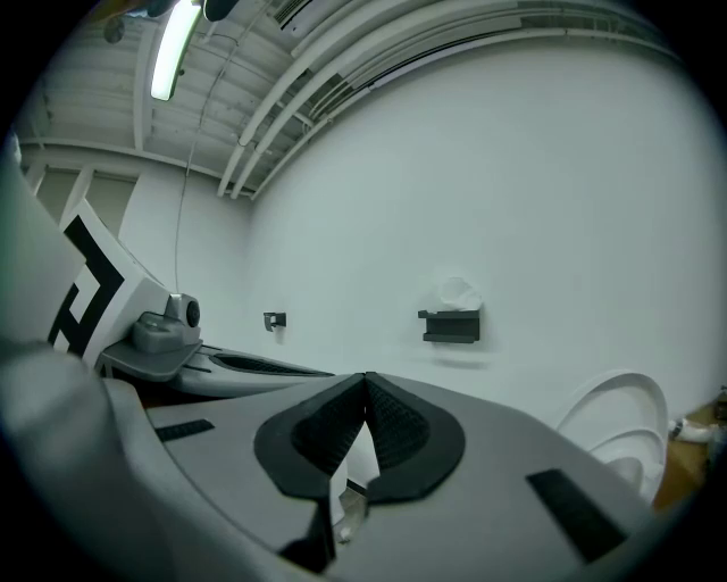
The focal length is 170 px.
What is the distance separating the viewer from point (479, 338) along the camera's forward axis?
17.77 inches

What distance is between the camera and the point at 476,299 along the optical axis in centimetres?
42.7

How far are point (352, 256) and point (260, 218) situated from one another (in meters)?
1.628

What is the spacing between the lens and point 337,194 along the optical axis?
906 millimetres

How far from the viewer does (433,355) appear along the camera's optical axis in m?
0.536

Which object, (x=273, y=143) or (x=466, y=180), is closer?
(x=466, y=180)

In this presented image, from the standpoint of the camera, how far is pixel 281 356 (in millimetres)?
1173

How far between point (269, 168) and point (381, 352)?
2.619 m

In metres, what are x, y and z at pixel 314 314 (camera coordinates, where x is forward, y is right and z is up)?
(0.942, -0.287, -0.145)

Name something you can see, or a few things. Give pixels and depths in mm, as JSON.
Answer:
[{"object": "roll", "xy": [457, 292], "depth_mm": 433}]

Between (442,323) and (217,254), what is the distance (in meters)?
2.423

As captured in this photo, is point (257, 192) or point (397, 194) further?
point (257, 192)

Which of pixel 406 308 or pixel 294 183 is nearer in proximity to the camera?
pixel 406 308

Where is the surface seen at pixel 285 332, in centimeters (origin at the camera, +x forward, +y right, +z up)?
(114.2, -56.6, -31.3)

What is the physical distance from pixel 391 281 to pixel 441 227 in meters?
0.268

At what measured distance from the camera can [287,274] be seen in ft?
3.840

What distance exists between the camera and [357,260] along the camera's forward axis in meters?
0.772

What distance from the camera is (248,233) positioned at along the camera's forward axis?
2021 millimetres
